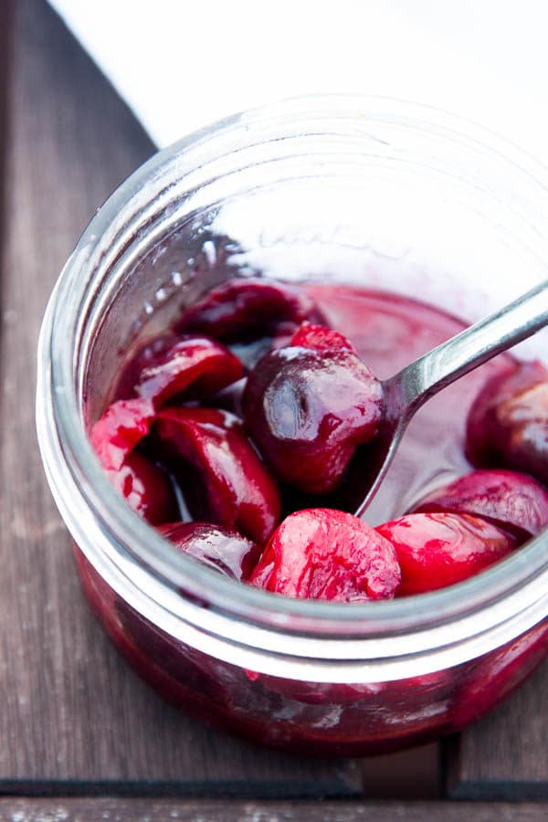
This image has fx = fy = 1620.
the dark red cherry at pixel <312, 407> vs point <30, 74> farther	point <30, 74>
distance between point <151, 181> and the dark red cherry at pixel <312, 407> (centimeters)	4.0
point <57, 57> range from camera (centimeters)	30.5
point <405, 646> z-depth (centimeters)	20.9
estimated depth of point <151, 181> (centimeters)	23.4
